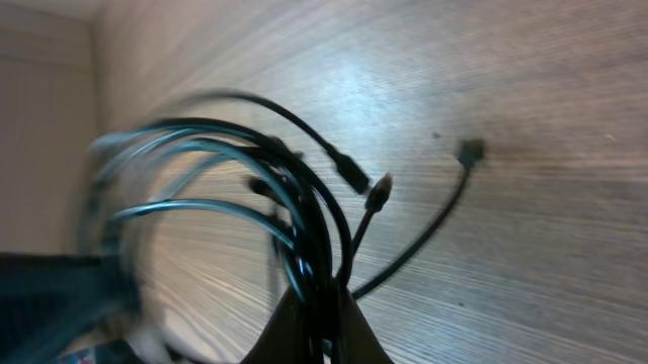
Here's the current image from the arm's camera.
Query: Determine whether the spot at pixel <506, 175> or the spot at pixel <22, 244> is closer to the camera.
Result: spot at pixel <506, 175>
Query: Determine whether the spot at pixel <222, 237> or the spot at pixel <404, 112> is closer to the camera.
Result: spot at pixel <404, 112>
Query: Work out how far the spot at pixel <439, 256> is from the camera's viewpoint. Report lengths in centimetres.
Result: 21
Query: I'd like the distance from the camera to the spot at pixel <372, 145>. Report lengths in centimetres.
Result: 24
Query: camera to the spot at pixel <415, 251> distance pls
Report lengths in centimetres.
Result: 23
Query: Determine the distance from the spot at pixel <404, 112> to the spot at pixel <415, 251>. Report lengths in centimetres.
Result: 9
